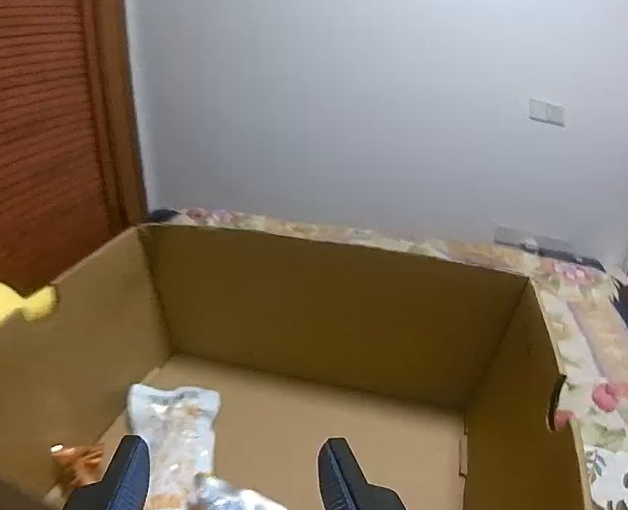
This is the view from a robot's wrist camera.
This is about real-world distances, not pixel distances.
### How far is the spot at [166, 129] away from the spot at [67, 106]? Round it. Reply in plain English.
My estimate is 121 cm.

### Find the depth of the spot at [67, 106]. Round it. Reply in plain English.
I'd estimate 98 cm.

### Guess how far the spot at [166, 129] is from the lens. Round it. Reply in plain English.
215 cm, roughly.

### How far does the spot at [492, 246] lie from the point of view of this shot? Round it. Reply in plain English.
Approximately 135 cm.

